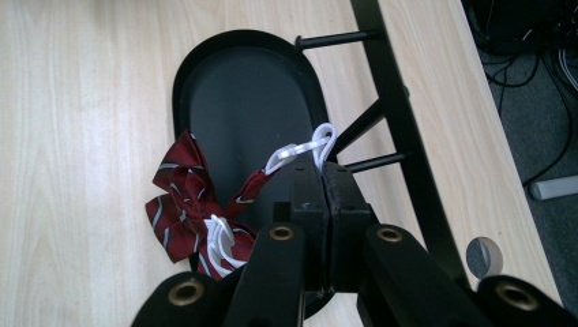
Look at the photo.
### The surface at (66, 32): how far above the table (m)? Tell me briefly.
It's 0.000 metres up.

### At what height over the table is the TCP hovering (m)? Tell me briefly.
I'd estimate 0.205 metres.

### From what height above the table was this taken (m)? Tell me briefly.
The camera is at 0.313 metres.

